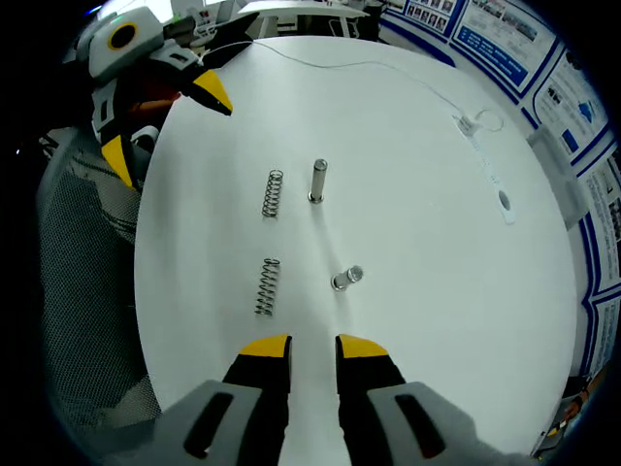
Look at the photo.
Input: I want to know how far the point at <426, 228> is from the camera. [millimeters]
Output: It's about 217 millimeters away.
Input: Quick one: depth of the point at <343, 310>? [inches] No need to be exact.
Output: Looks like 7 inches.
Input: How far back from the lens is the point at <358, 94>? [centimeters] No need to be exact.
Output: It's 29 centimeters away.
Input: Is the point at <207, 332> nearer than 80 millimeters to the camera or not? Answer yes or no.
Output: No
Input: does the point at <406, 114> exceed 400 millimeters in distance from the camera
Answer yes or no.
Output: No
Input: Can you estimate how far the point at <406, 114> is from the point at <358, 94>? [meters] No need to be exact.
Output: It comes to 0.09 meters.
